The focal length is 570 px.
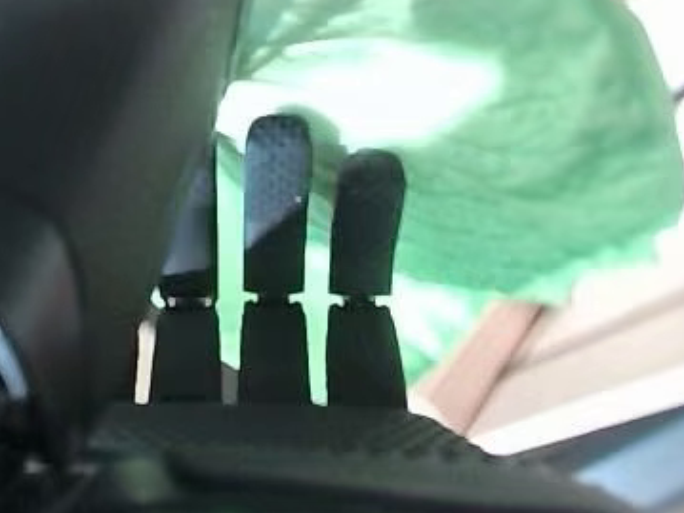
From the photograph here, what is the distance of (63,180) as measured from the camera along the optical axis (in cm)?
4.8

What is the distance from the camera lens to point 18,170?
45 millimetres

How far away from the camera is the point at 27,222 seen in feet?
0.146

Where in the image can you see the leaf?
[515, 105]

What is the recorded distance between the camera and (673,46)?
0.997 feet

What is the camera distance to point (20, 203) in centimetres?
4.5

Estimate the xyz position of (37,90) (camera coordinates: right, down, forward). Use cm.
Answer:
(-2.8, -1.6, 4.9)

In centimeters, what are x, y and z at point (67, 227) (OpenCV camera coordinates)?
(-2.4, -0.2, 4.8)

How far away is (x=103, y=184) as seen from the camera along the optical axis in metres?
0.052

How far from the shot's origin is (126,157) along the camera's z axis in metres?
0.055

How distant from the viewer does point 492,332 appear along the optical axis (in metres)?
0.375

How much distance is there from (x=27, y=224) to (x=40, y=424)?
1.8 centimetres
